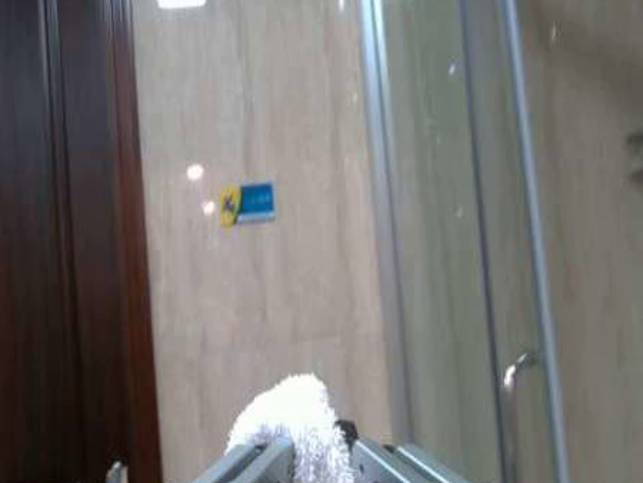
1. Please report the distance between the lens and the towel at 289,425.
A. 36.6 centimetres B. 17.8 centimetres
B
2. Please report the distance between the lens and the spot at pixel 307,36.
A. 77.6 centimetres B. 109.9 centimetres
B
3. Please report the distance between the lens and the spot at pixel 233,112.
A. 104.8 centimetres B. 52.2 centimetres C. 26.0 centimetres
A
